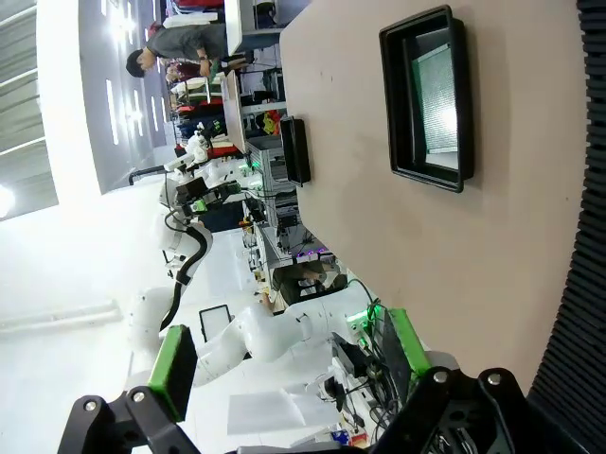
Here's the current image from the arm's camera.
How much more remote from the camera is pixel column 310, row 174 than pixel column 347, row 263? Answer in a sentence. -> I'd say 134 mm.
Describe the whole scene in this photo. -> The photo shows a busy indoor workspace, seen turned on its side, with a pale tabletop and black containers. White robot arms, cables and cluttered shelves are visible, and a person in a dark cap is in the background. Black and green gripper fingers reach in from the edge of the view.
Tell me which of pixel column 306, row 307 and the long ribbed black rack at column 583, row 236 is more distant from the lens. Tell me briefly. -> Pixel column 306, row 307, I'd say.
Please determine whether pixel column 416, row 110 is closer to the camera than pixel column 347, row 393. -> Yes.
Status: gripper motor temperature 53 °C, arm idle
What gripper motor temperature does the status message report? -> 53 °C
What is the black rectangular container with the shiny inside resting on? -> The pale tabletop
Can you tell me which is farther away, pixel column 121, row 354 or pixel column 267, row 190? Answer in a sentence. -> Pixel column 121, row 354 is the farther one.
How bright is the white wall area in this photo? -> It is very bright and looks washed out.
